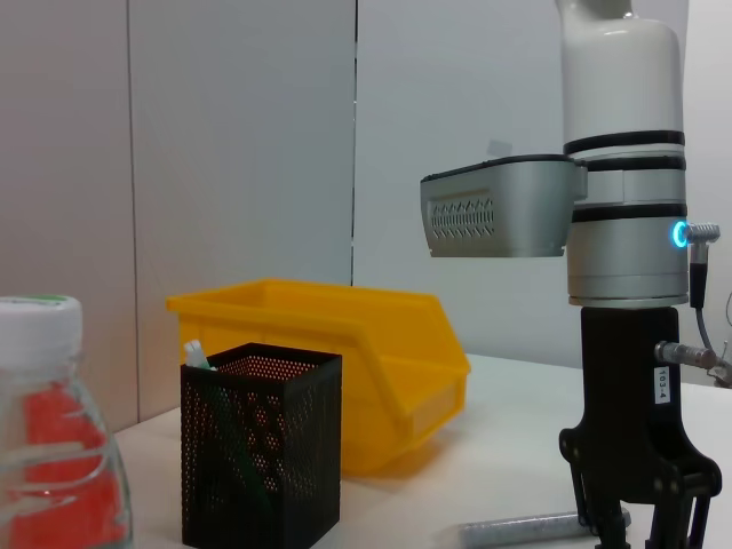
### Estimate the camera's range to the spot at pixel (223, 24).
~677 mm

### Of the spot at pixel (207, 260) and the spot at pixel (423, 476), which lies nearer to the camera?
the spot at pixel (423, 476)

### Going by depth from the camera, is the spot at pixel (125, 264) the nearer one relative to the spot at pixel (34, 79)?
nope

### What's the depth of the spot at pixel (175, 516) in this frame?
~454 mm

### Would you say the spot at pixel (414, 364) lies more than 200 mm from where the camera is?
yep

